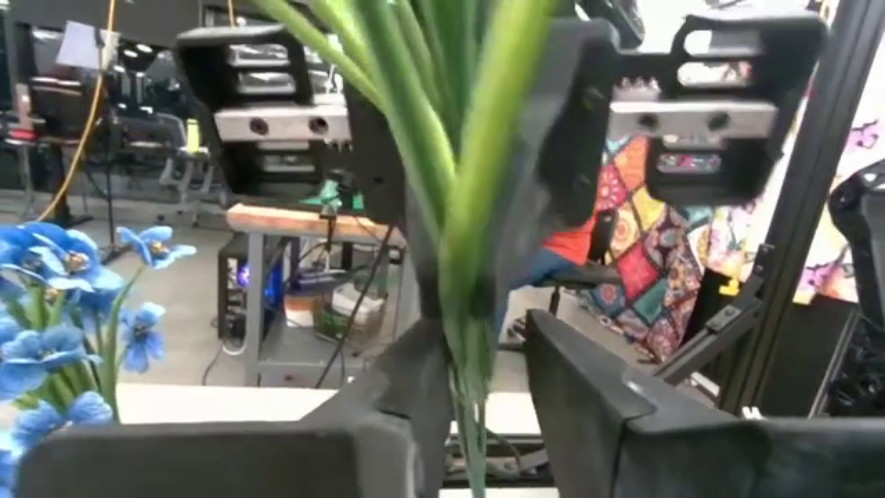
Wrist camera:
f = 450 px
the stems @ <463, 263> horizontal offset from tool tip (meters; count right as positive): -0.007
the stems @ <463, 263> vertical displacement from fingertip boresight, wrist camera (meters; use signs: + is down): -0.022
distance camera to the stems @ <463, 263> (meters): 0.091
